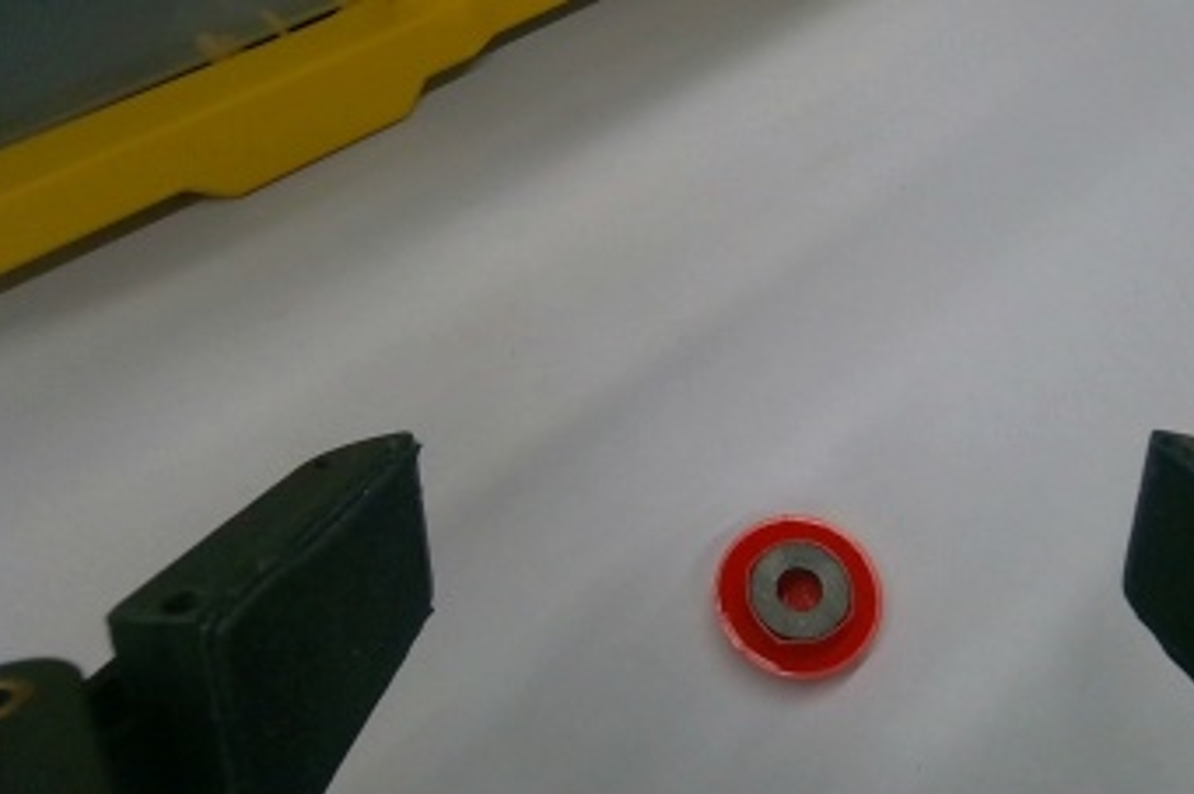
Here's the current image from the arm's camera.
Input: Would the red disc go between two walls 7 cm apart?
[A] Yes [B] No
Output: A
